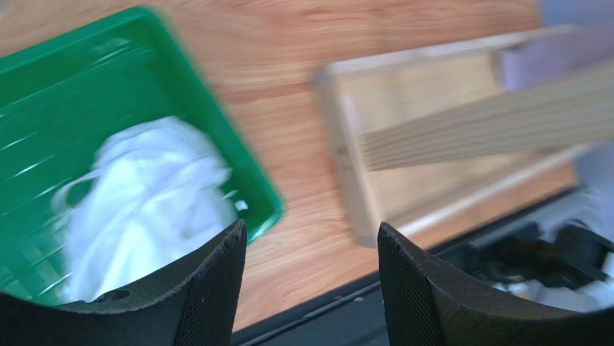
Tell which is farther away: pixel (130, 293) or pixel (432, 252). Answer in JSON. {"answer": "pixel (432, 252)"}
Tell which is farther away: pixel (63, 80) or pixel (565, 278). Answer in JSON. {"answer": "pixel (565, 278)"}
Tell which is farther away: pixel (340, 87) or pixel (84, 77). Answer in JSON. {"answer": "pixel (340, 87)"}
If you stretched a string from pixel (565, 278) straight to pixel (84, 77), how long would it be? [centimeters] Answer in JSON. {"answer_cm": 64.6}
